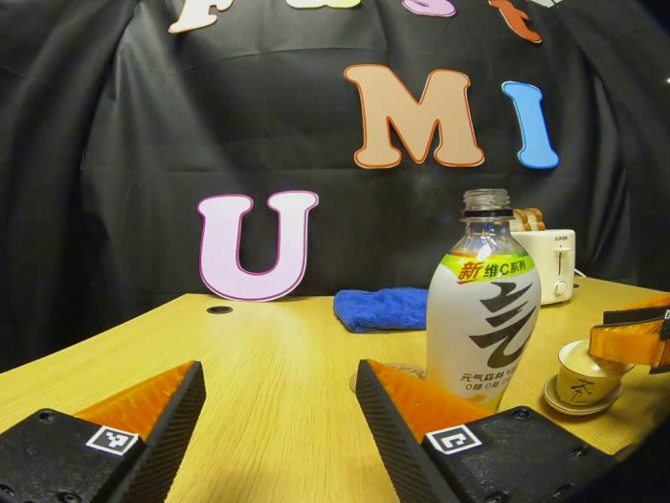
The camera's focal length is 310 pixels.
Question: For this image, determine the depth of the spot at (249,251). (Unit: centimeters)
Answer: 68.7 centimeters.

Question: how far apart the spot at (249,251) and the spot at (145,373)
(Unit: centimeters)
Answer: 44.8 centimeters.

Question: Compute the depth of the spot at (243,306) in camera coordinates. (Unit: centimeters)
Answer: 60.4 centimeters.

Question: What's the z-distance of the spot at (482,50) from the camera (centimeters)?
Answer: 63.9 centimeters.

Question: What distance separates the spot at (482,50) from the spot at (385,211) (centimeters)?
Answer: 65.3 centimeters.

